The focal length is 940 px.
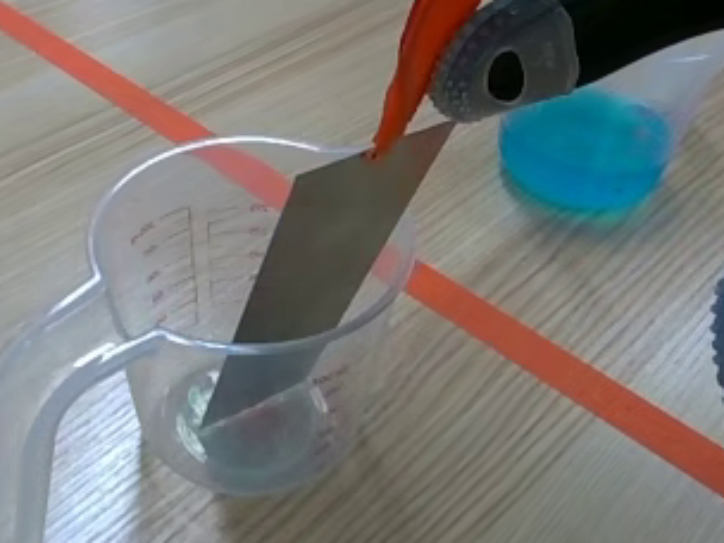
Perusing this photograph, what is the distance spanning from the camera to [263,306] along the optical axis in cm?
25.0

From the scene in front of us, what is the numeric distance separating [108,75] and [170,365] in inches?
11.25

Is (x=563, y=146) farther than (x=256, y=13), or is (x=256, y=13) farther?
(x=256, y=13)

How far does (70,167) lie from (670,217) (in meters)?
0.275

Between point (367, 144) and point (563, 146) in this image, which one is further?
point (367, 144)

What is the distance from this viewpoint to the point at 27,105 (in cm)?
45.4

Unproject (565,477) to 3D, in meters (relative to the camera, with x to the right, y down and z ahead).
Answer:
(0.067, 0.069, 0.322)

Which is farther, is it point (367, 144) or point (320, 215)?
point (367, 144)

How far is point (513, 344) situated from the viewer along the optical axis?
36.6 cm

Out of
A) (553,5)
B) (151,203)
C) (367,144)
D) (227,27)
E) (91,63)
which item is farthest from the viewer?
(227,27)

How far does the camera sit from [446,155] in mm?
457

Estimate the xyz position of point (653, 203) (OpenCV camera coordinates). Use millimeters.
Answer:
(133, -32, 444)

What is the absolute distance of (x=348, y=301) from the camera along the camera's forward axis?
0.276 m

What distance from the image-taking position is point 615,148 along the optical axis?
404 millimetres

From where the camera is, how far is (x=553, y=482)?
1.050 feet

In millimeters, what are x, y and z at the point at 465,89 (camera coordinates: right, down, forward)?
(20, -35, 182)

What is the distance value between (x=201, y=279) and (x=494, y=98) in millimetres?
164

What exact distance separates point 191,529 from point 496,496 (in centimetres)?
10.0

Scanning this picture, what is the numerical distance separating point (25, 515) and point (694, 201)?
330 millimetres

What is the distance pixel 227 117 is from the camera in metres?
0.464

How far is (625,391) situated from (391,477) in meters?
0.098

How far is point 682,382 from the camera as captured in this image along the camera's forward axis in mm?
361

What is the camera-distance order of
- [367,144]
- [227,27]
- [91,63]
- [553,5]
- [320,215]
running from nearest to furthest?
1. [553,5]
2. [320,215]
3. [367,144]
4. [91,63]
5. [227,27]
